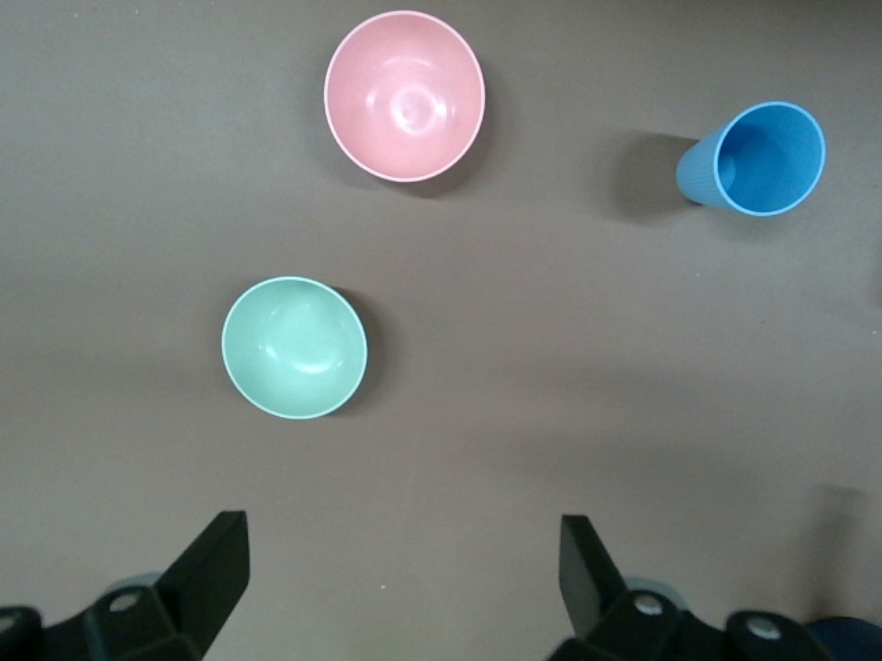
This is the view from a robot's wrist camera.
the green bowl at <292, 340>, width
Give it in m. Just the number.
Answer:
0.134
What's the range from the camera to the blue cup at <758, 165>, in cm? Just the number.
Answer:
46.2
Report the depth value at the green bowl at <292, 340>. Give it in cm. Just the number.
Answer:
53.7
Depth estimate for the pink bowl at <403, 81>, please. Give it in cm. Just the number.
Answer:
47.7
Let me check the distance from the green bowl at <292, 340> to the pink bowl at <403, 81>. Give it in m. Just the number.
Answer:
0.267
